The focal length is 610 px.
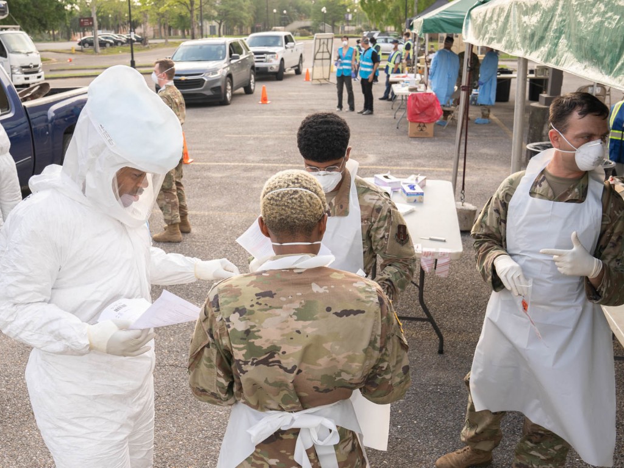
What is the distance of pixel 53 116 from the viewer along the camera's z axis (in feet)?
26.8

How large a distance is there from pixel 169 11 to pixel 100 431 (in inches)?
2704

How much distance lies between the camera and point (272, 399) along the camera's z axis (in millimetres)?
1950

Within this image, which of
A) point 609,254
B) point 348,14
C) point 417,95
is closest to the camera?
point 609,254

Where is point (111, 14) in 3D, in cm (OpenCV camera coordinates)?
(-2471, -2711, 7536)

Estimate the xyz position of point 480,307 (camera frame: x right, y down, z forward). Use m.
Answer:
(1.51, 0.66, 5.56)

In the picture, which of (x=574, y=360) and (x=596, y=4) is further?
(x=574, y=360)

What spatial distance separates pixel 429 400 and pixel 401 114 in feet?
43.6

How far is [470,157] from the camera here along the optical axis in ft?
37.4

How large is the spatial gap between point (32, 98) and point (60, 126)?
156cm

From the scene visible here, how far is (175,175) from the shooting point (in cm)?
733

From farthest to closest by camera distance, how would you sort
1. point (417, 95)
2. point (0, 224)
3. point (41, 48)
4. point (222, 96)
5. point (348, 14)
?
point (348, 14), point (41, 48), point (222, 96), point (417, 95), point (0, 224)

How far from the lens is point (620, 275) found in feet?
9.26

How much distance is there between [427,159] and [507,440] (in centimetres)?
803

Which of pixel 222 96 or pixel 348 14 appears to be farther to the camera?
pixel 348 14

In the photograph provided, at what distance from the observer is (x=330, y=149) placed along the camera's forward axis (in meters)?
2.93

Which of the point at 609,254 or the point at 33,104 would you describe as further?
the point at 33,104

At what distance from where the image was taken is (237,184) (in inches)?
383

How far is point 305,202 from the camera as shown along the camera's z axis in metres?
1.86

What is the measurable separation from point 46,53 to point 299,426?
52.7m

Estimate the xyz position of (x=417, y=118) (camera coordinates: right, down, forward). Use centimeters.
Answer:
(224, -246, 1309)

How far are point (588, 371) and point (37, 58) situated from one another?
2443 cm

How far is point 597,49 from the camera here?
2385mm
